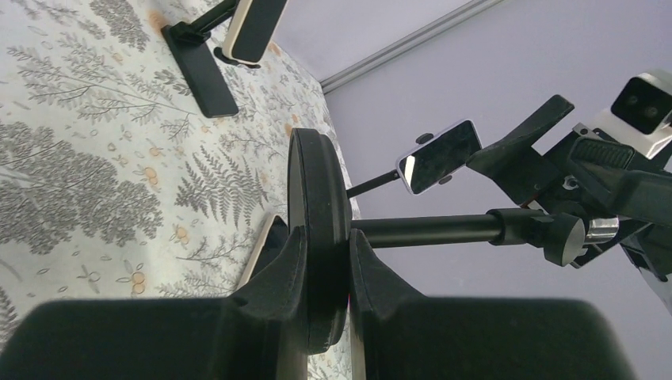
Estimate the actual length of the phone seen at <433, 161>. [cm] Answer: My estimate is 14.9 cm.
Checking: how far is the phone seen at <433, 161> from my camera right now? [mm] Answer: The phone seen at <433, 161> sits about 573 mm away.
